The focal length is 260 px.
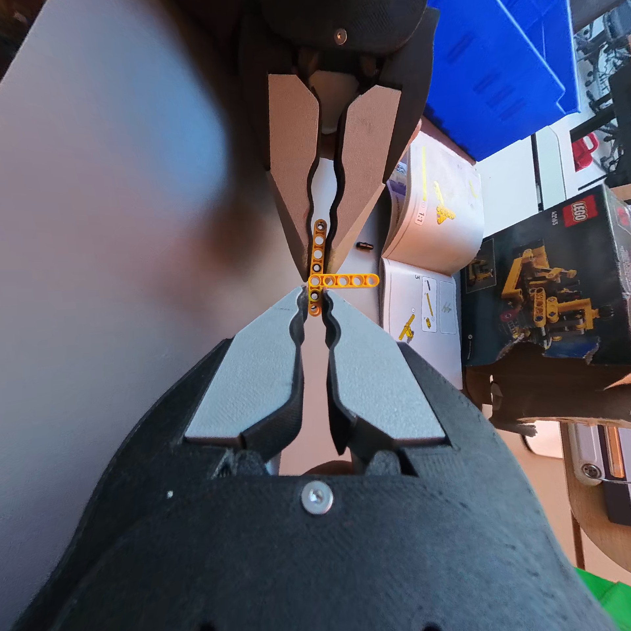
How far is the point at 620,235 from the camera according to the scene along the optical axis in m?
0.196

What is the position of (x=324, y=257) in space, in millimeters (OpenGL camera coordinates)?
(5, 34, -156)

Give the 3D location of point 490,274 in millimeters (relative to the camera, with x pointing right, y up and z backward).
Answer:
(179, 42, -270)

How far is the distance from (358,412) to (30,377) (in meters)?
0.157

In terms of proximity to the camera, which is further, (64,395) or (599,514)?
(599,514)

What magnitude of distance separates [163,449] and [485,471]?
73 millimetres

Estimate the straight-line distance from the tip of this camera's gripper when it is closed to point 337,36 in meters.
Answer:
0.116

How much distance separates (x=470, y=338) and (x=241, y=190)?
0.840 feet

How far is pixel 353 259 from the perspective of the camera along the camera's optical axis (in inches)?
9.18

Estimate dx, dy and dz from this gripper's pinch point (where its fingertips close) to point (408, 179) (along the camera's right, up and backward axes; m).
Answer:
(0.079, 0.102, -0.072)

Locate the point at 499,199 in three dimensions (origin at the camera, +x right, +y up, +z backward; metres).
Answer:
(0.261, 0.165, -0.376)

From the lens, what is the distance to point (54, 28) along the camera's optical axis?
6.10 inches

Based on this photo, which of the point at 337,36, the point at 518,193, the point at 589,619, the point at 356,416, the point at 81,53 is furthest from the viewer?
the point at 518,193

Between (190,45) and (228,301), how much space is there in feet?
0.630

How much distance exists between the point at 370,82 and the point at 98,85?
16.4 centimetres

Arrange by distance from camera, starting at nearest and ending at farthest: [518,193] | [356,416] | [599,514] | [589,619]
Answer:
[589,619], [356,416], [599,514], [518,193]

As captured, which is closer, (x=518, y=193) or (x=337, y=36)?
(x=337, y=36)

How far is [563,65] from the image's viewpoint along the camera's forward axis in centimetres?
30.5

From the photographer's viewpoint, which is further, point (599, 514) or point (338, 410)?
point (599, 514)

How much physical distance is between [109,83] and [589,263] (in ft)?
1.156

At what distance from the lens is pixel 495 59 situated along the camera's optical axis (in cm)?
25.1

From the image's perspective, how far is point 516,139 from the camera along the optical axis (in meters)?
0.318

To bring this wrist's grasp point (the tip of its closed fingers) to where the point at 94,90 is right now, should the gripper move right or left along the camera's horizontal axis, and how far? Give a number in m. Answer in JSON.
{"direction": "left", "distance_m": 0.133}

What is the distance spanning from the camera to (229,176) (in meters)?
0.191

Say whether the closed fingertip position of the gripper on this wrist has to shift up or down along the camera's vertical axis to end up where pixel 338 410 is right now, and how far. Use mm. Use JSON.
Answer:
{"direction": "down", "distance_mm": 40}

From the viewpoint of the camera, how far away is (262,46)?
12.1cm

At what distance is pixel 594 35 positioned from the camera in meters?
3.461
